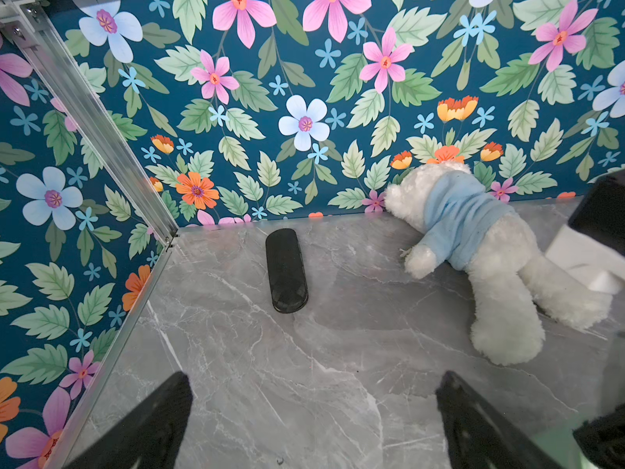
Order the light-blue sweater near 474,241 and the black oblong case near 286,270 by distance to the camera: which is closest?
The light-blue sweater.
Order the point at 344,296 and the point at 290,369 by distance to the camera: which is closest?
The point at 290,369.
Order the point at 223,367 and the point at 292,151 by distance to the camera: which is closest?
The point at 223,367.
